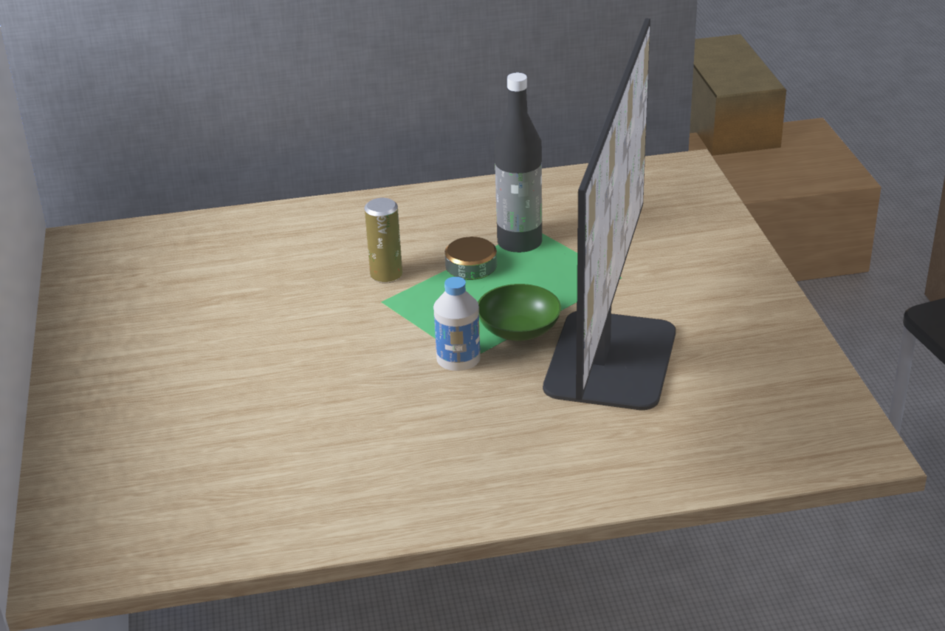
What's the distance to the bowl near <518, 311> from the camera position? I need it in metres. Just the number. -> 2.30
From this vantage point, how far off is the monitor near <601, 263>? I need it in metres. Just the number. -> 1.94
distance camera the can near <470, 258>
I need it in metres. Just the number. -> 2.37
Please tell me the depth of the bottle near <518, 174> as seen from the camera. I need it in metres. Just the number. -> 2.36
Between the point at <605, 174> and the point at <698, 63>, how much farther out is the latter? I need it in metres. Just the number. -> 2.13
